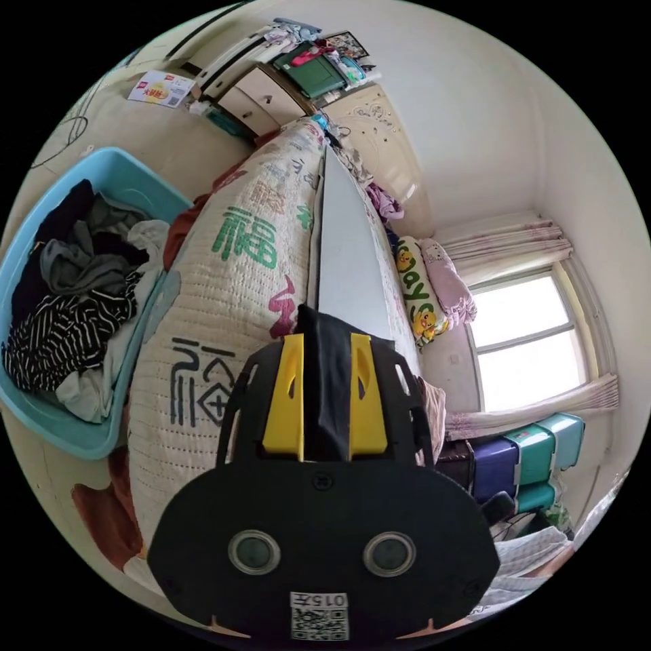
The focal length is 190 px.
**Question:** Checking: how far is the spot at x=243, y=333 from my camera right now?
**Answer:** 0.213 m

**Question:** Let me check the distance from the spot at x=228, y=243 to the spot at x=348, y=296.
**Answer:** 0.310 m

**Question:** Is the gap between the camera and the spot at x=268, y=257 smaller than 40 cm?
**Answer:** Yes

